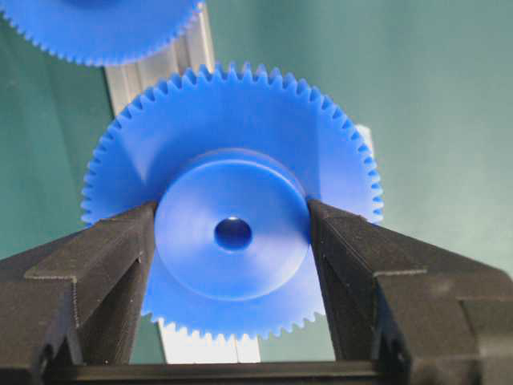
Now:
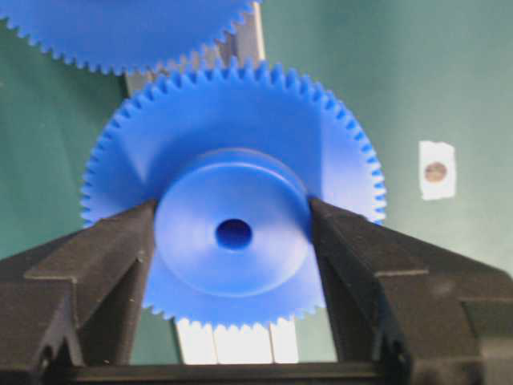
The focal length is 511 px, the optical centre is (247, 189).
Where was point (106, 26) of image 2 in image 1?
[88, 29]
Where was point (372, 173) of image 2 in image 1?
moved
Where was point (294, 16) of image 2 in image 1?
[236, 26]
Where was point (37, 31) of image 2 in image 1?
[39, 35]
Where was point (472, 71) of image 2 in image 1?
[378, 64]
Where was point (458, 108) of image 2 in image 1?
[371, 94]
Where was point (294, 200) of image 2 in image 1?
moved
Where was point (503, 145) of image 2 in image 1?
[411, 123]
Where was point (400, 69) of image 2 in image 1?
[321, 64]
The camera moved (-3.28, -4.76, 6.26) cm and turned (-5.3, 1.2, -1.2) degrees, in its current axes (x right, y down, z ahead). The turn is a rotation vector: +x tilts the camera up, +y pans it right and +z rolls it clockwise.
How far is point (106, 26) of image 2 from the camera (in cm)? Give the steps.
Match in image 1: (88, 29)
Lens distortion: small
Without the rotation = (88, 29) rotated by (5.3, -1.2, 1.2) degrees = (74, -30)
Shift in y = -30 − 26 = -56 px
Pixels from centre = -30 − 189 = -219 px
Depth = (focal length × move down − pixels from centre × move ahead) ÷ shift = (511 × (-4.76) − (-219) × 6.26) ÷ (-56) = (-2432.36 − (-1370.94)) ÷ (-56) = -1061.42 ÷ (-56) = 19.0 cm
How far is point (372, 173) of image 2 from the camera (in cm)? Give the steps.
Match in image 1: it moved, so can't triangulate
Estimated depth ≈ 16.4 cm
